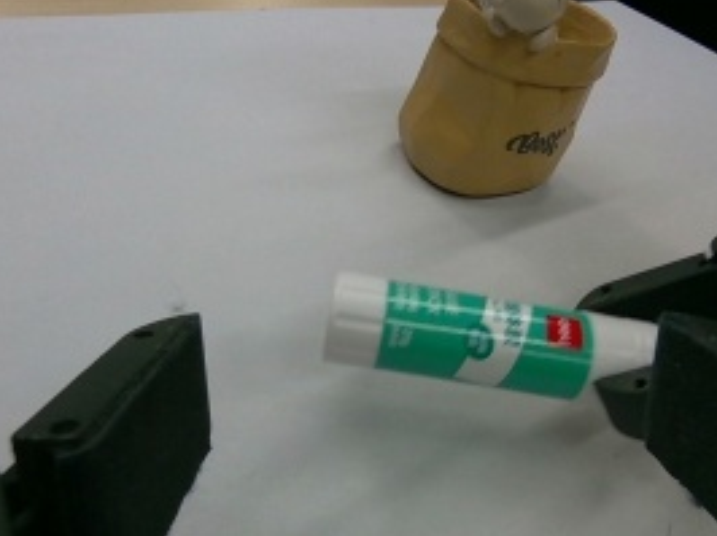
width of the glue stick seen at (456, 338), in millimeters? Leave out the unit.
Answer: 23
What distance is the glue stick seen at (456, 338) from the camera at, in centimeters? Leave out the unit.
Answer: 15.1
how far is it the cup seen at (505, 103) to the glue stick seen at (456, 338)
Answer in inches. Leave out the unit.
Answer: 5.4
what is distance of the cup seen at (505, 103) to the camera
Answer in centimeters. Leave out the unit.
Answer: 24.7
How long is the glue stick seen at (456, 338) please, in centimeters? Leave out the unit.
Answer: 8.3
